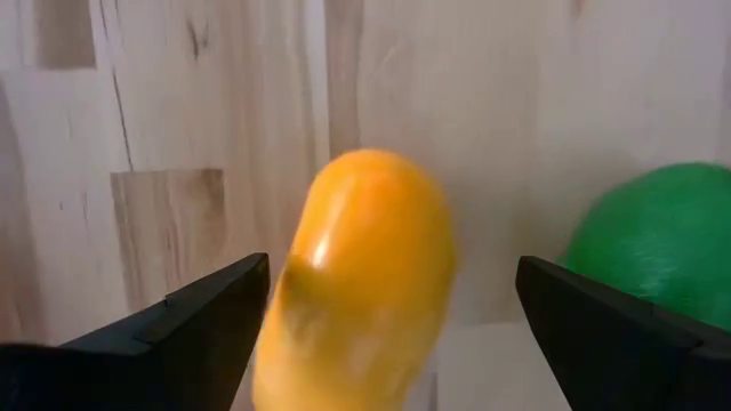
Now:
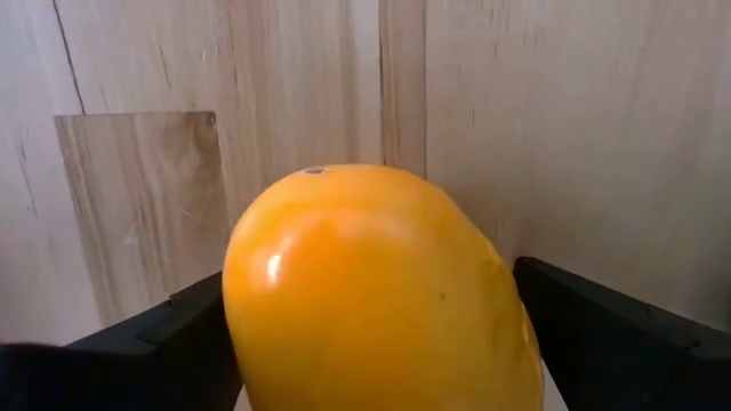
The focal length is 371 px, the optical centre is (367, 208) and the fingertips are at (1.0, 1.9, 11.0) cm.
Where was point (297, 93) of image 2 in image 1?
[277, 156]
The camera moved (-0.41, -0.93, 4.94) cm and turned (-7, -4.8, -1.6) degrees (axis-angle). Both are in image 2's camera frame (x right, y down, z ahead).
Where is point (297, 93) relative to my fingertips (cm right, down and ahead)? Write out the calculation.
In image 1: (277, 156)
Lens distortion: small
Without the rotation = (277, 156) rotated by (7, 4.8, 1.6) degrees = (310, 108)
Shift in y = 108 − 93 = 15 px
Pixels from centre = 108 − 208 = -100 px
Depth = (focal length × move down − pixels from centre × move ahead) ÷ shift = (371 × (-0.93) − (-100) × 4.94) ÷ 15 = (-345.03 − (-494)) ÷ 15 = 148.97 ÷ 15 = 9.9 cm
Right of the camera = (x − centre x) × depth ÷ focal length = (297 − 367) × 9.9 ÷ 371 = -1.9 cm
Down from the camera = (y − centre y) × depth ÷ focal length = (93 − 208) × 9.9 ÷ 371 = -3.1 cm
Offset = (right, down, depth) − fingertips = (-1.9, -3.1, 9.9) − (1.0, 1.9, 11.0) = (-2.9, -5.0, -1.1) cm
Between the fingers? no
